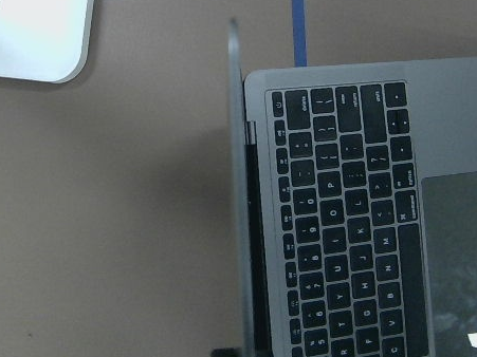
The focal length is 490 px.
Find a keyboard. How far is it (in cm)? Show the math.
Position in the image: (343, 169)
Endpoints: (281, 232), (418, 222)
Span in the image = √((418 - 281)² + (232 - 222)²) = 137 px
Physical span ≈ 10.4 cm
Distance from the camera = focal length × physical span / span in the image = 490 × 10.4 / 137 = 37.2 cm
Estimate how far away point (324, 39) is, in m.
0.400
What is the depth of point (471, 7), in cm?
38.3
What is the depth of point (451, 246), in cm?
37.1
